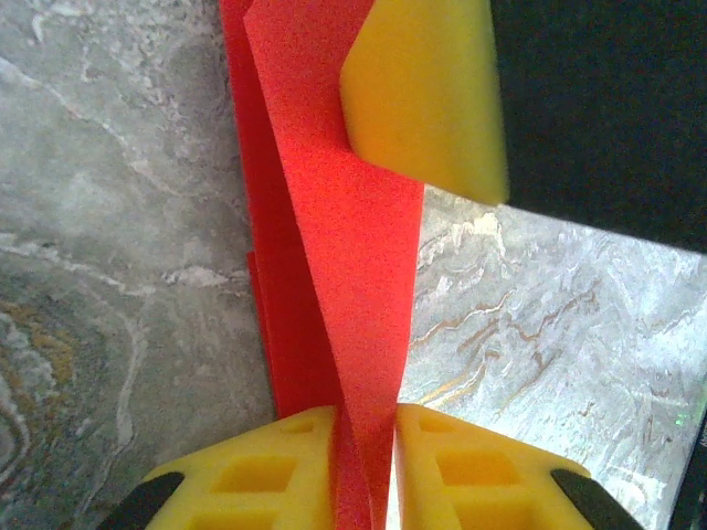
gap fingertips the red paper near (x=335, y=218) - 5 centimeters
